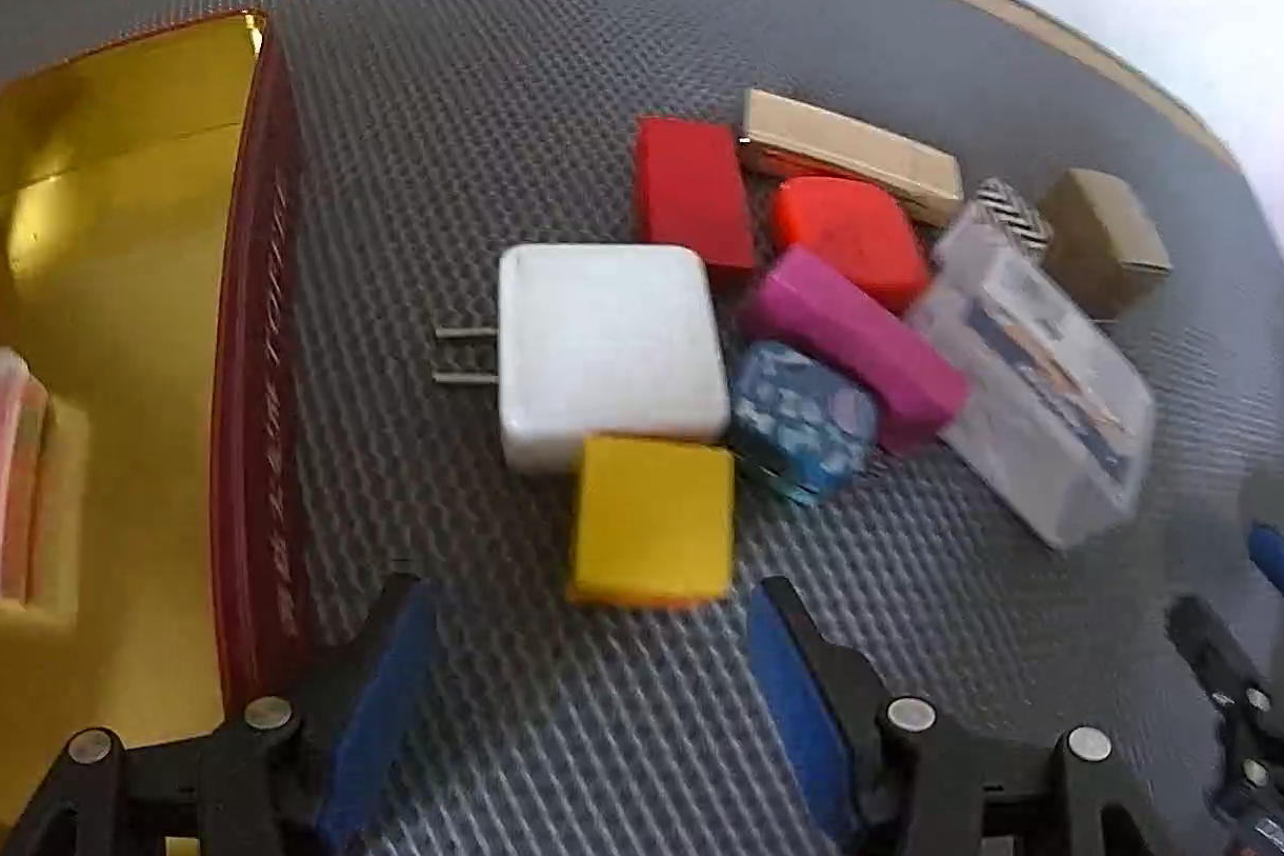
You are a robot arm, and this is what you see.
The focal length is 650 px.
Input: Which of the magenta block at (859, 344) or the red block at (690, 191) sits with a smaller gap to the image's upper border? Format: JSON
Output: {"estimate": "the red block"}
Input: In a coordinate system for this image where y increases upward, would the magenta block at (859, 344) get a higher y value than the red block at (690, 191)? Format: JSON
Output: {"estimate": "no"}
